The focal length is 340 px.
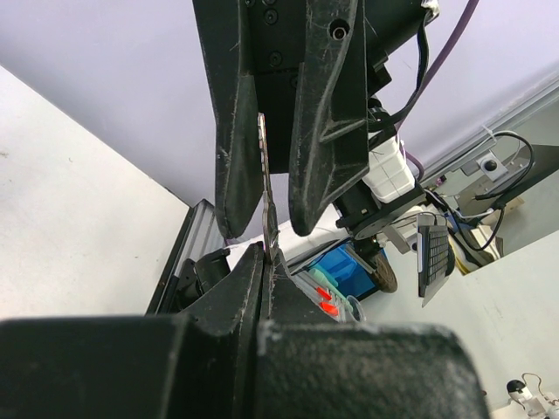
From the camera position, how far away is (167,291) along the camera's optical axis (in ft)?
2.055

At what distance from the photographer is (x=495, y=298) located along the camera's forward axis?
215.4 cm

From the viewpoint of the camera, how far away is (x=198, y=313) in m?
0.077

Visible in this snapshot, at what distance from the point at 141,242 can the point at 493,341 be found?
7.175 feet

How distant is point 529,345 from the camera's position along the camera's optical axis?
6.204 feet

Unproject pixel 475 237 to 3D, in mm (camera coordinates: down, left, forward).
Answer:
(184, -1483, 2553)

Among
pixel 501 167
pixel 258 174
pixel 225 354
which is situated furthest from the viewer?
pixel 501 167

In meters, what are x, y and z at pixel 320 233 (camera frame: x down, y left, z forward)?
(0.032, -0.067, 0.543)

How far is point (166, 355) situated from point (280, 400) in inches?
0.47

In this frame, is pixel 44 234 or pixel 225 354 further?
pixel 44 234

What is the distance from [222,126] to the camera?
123mm

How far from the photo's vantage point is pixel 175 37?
648mm

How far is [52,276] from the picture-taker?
1.606ft

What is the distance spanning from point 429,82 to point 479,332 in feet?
6.535

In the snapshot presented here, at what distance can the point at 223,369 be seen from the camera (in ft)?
0.165

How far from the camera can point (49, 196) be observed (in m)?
0.556

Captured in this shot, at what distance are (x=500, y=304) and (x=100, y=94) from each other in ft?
7.861

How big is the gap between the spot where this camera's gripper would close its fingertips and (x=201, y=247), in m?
0.636

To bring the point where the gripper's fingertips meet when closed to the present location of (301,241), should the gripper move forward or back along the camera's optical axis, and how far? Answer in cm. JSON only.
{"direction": "forward", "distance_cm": 39.7}

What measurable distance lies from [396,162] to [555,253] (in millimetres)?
2298

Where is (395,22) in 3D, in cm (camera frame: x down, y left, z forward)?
(-12.0, -7.4, 21.4)

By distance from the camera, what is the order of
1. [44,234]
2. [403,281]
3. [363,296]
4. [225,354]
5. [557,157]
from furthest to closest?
[403,281] > [363,296] > [557,157] > [44,234] > [225,354]

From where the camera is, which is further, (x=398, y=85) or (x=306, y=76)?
(x=398, y=85)

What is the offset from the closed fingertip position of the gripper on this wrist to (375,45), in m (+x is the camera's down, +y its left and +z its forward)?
(-0.127, -0.069, 0.074)

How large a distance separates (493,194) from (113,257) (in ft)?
2.270

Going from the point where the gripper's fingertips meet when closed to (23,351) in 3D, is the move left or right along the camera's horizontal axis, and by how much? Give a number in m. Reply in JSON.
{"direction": "left", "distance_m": 0.019}

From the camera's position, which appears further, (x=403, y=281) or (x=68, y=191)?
(x=403, y=281)
